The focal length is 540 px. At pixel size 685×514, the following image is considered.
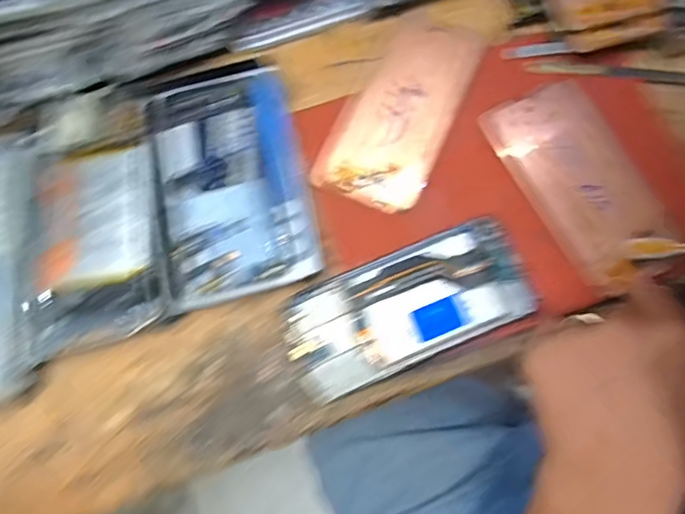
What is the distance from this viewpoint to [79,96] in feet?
1.29

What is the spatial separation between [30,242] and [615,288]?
0.38 meters

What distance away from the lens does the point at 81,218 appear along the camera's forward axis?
1.221 ft

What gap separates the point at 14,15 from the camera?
32.4 cm

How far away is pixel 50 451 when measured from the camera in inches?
14.59

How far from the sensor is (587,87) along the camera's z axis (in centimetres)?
36.8

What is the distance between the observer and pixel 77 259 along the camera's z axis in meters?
0.36

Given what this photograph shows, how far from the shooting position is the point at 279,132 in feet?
1.28

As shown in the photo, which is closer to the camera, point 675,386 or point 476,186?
point 675,386

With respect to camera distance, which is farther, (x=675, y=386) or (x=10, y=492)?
(x=10, y=492)

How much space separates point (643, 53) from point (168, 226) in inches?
14.13

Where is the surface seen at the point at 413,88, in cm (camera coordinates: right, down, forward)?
(5.2, -12.4, 38.5)

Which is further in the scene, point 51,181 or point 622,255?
point 51,181

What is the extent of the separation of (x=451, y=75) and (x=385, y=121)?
2.33 inches

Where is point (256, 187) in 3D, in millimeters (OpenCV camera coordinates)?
(-60, -50, 384)

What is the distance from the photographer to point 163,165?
15.50 inches

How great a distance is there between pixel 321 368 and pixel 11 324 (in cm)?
20.1

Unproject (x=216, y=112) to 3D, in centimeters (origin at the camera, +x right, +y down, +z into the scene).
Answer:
(-9.4, -10.9, 40.2)

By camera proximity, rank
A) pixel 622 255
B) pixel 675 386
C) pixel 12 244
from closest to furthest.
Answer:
pixel 675 386 → pixel 622 255 → pixel 12 244

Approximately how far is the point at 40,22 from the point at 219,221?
163mm

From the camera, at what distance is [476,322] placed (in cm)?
34.0

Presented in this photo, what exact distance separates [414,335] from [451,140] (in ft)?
0.46

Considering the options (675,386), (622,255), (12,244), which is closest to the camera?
(675,386)
